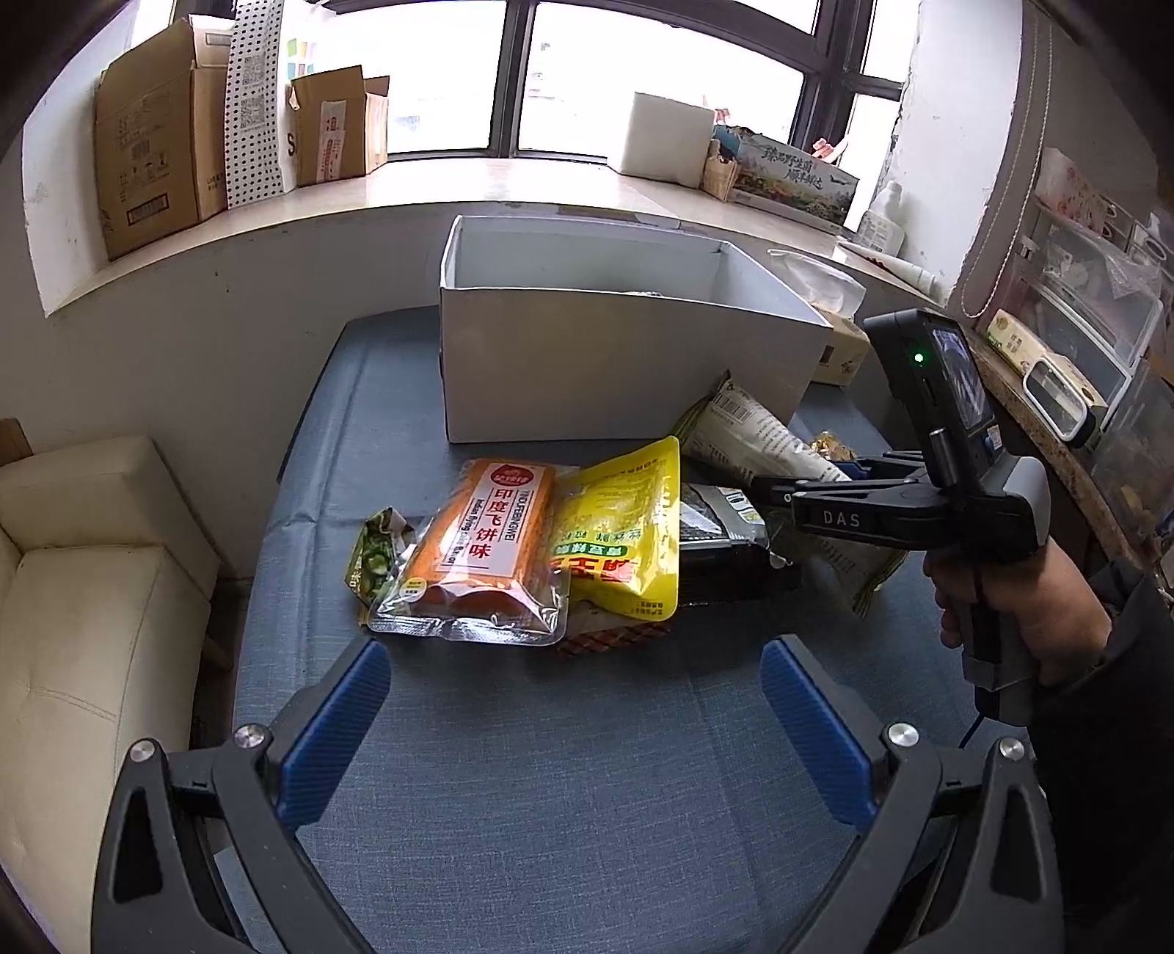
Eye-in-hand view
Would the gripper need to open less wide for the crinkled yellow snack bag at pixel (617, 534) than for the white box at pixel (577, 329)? Yes
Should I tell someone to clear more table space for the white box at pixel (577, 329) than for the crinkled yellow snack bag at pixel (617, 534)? Yes
